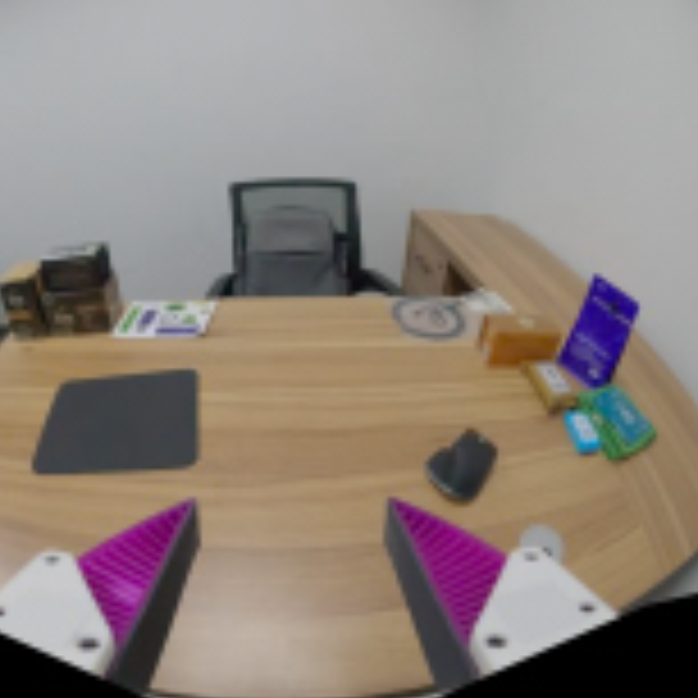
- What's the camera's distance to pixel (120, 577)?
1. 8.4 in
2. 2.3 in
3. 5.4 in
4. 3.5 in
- 4.
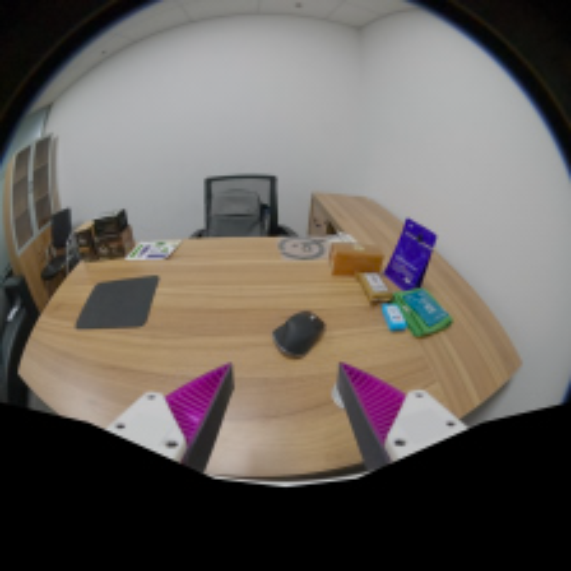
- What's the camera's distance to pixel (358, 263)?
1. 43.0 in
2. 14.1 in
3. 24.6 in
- 3.
